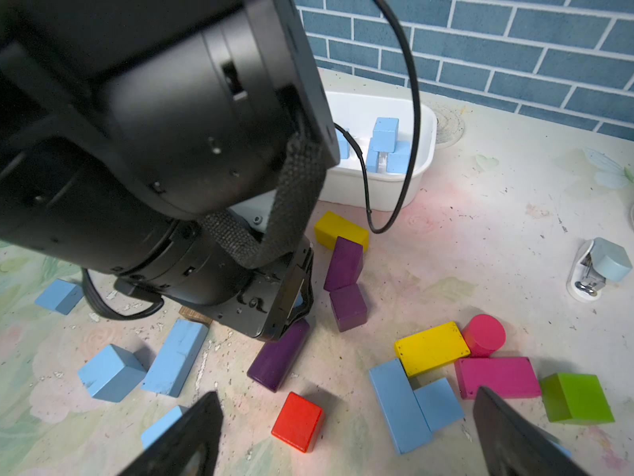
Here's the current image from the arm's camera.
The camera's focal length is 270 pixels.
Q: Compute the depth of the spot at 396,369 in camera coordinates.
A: roughly 21.9 cm
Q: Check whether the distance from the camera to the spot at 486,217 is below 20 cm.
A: no
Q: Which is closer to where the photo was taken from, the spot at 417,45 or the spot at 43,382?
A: the spot at 43,382
